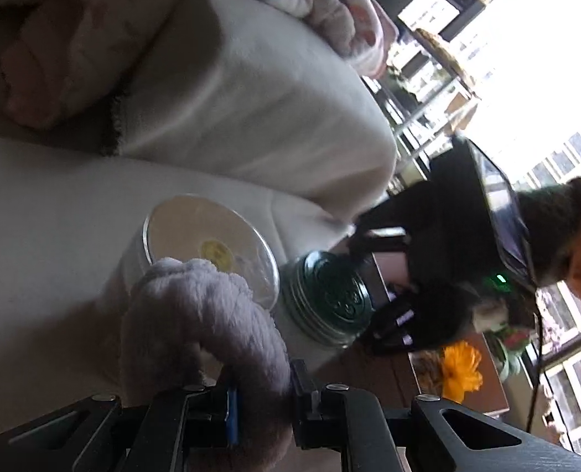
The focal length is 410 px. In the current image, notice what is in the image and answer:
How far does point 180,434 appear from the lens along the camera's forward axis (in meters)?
0.074

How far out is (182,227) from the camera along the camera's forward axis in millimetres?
191

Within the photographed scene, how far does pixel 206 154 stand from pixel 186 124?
4.8 cm

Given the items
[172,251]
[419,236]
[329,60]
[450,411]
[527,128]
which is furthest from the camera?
[527,128]

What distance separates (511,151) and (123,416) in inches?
102.35

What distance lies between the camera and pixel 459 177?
23.3cm

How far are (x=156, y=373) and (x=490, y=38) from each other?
2878mm

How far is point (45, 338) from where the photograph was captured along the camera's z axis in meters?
0.207

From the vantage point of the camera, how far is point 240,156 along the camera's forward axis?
15.30 inches

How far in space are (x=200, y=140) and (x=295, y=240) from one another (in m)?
0.143

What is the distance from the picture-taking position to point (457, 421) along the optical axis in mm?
83

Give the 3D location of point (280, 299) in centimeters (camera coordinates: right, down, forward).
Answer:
(-0.6, 4.2, 27.0)

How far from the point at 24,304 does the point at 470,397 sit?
456 millimetres

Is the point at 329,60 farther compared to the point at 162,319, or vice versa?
the point at 329,60

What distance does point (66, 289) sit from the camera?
9.27 inches

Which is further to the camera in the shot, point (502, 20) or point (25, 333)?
point (502, 20)

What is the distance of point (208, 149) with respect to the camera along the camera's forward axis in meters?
0.367

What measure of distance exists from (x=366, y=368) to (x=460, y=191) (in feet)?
0.601

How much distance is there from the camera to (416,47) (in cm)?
250.1

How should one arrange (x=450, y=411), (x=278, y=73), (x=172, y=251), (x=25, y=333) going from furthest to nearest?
(x=278, y=73) → (x=25, y=333) → (x=172, y=251) → (x=450, y=411)

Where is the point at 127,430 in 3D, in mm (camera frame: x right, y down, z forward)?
(-37, 44, 82)

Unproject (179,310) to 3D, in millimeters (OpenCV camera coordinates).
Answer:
(-29, 19, 106)
